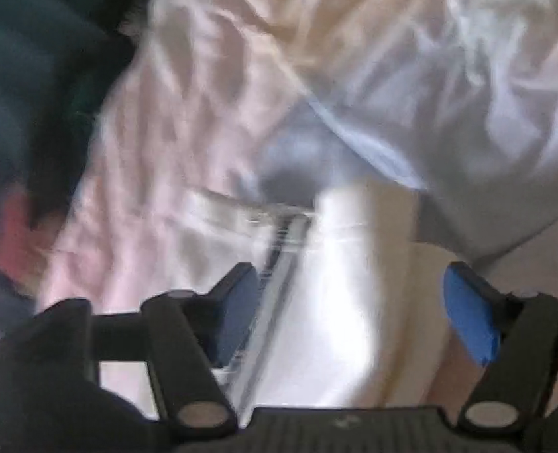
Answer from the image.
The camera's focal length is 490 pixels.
Question: What's the range from the camera to the spot at (x=484, y=16)? A rough figure will do.
Answer: approx. 25 cm

Question: Please compare the spot at (x=101, y=80) and the spot at (x=549, y=205) and say which is nearer to the camera.
Answer: the spot at (x=549, y=205)

Question: Of the spot at (x=499, y=192) and the spot at (x=87, y=279), which one is farther from the camera?
Answer: the spot at (x=87, y=279)

Question: Checking: how far is the spot at (x=101, y=80) from the spot at (x=499, y=192)? A rough figure will do.
Answer: approx. 113 cm

Question: What distance is the spot at (x=285, y=181) from the camera at? A rough figure will do.
Answer: approx. 34 cm

